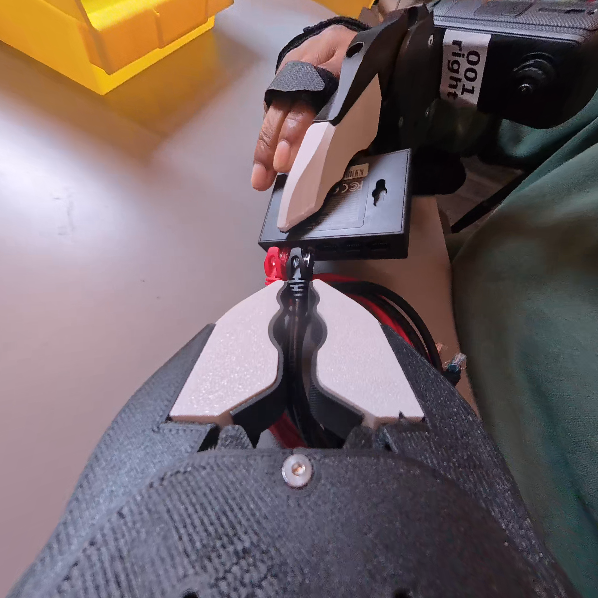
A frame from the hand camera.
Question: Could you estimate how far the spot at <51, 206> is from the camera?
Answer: 158 mm

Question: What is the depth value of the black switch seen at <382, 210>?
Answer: 123 mm

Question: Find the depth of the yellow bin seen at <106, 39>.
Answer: 166 mm

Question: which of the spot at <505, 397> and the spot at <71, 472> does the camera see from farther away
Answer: The spot at <505, 397>

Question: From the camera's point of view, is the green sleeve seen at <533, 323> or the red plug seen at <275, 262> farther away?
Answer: The green sleeve

